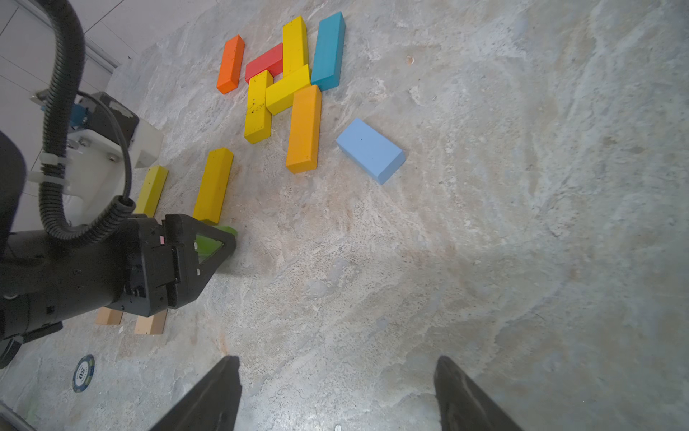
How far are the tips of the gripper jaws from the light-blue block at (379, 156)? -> ~154 millimetres
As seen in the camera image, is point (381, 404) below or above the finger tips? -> below
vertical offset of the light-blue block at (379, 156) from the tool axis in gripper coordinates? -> 47 millimetres up
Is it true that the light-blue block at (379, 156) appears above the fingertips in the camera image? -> yes
